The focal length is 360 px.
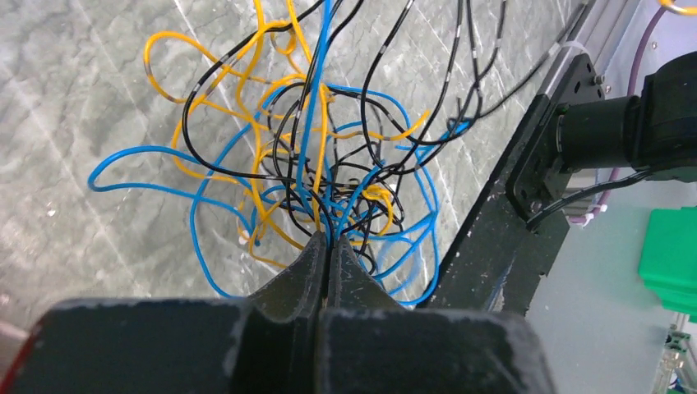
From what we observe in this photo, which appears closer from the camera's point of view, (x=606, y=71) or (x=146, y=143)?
(x=146, y=143)

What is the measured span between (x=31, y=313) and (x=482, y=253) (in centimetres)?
28.7

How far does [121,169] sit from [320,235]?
0.322 feet

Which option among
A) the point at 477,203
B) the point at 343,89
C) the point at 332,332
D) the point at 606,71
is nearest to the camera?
the point at 332,332

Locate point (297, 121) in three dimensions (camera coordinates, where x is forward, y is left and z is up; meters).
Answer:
(0.193, 0.027, 0.042)

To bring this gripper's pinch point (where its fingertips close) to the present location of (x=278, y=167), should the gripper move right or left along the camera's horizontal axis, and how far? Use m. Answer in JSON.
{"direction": "left", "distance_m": 0.031}

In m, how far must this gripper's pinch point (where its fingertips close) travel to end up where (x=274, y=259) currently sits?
0.063

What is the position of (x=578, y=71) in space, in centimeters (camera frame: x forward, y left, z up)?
(36.2, -23.8, 13.2)

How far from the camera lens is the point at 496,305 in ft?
1.002

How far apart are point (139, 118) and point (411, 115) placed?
16.9 cm

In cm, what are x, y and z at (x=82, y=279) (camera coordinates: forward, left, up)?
(15.2, 11.4, -3.5)

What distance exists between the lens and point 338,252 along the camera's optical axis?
0.116 meters

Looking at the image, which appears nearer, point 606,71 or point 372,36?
point 372,36

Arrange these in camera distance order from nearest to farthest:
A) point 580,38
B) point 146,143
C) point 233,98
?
point 146,143
point 233,98
point 580,38

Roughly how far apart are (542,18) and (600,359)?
1.305 feet

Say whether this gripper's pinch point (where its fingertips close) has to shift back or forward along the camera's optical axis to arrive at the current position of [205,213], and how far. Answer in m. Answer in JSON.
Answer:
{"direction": "forward", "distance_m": 0.029}

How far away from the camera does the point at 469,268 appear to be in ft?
0.953

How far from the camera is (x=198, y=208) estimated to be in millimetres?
177

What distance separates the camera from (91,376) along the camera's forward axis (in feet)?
0.098

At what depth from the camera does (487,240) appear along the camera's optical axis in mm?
302

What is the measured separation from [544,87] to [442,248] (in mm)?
206

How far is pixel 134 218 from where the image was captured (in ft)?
0.530

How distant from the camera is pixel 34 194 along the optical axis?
14.2 cm

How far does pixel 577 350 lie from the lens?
392 millimetres

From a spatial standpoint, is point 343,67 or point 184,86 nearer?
point 184,86

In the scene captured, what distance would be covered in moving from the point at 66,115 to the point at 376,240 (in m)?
0.175

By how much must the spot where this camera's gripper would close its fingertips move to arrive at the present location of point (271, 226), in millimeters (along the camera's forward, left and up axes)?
(48, 36, 3)
